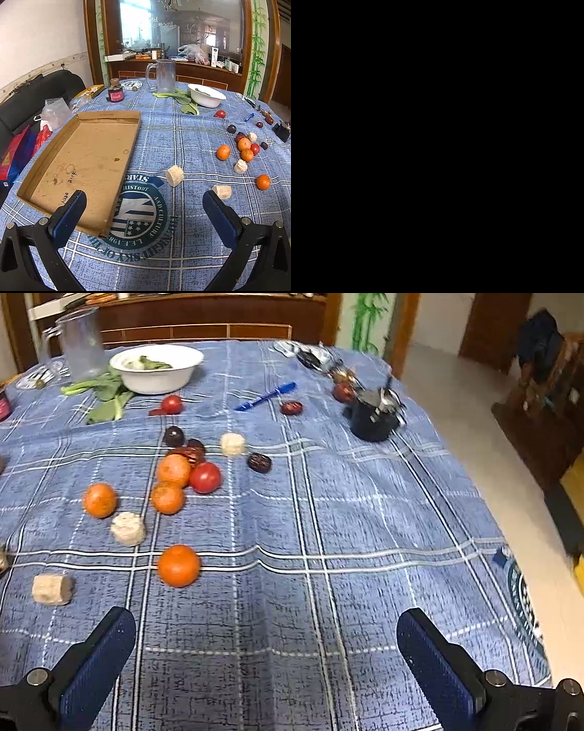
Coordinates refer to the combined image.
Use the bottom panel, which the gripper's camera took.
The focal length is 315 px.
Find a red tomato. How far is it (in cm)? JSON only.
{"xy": [205, 477], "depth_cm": 29.9}
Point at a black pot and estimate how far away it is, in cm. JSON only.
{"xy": [373, 416], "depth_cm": 34.2}
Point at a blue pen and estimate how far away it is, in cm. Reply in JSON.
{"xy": [265, 396], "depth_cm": 44.7}
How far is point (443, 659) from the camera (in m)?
0.071
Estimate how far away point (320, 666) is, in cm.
20.2
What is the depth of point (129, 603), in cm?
22.6
